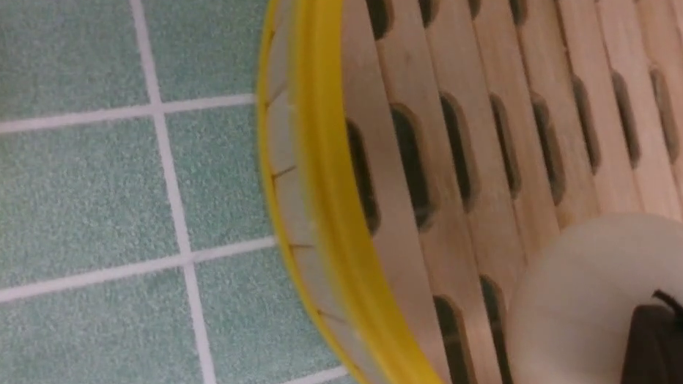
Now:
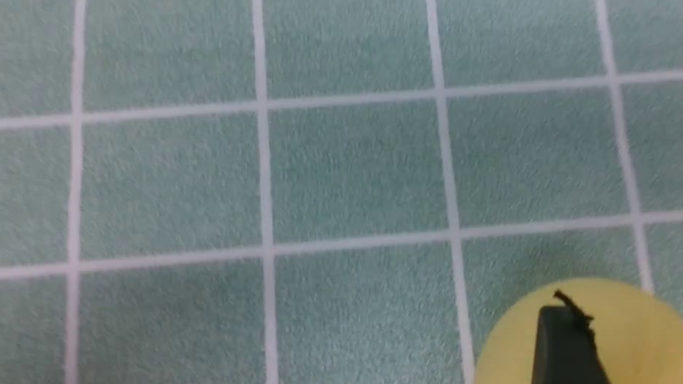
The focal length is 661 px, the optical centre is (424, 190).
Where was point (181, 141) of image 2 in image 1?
out of view
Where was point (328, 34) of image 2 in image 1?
out of view
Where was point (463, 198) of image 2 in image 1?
out of view
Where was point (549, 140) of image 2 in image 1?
out of view
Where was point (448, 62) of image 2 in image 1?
out of view
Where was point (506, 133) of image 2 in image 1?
out of view
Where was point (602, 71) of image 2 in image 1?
out of view
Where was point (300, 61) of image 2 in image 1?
out of view
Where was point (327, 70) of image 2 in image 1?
out of view
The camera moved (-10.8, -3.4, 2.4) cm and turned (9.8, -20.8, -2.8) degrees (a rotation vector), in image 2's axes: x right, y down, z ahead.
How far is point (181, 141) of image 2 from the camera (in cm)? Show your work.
In image 1: out of view, so can't triangulate
Estimated depth ≈ 18.3 cm
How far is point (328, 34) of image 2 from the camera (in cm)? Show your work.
In image 1: out of view, so can't triangulate
Estimated depth ≈ 19.3 cm
